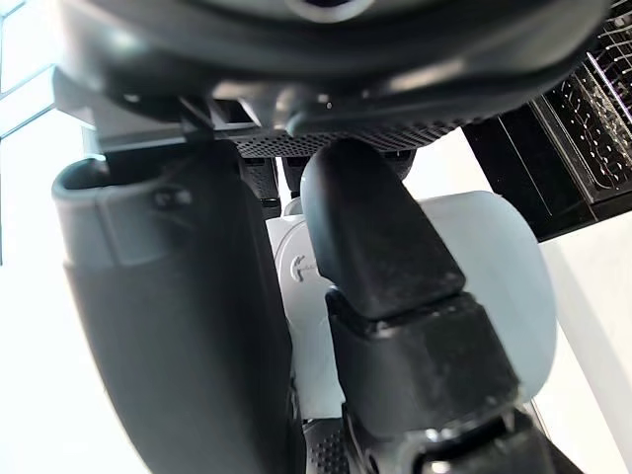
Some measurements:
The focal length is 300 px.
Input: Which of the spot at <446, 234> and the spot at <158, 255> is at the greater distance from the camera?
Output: spot at <446, 234>
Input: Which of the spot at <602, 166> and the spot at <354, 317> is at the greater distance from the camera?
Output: spot at <602, 166>
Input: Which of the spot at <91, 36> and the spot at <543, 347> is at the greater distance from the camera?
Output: spot at <543, 347>
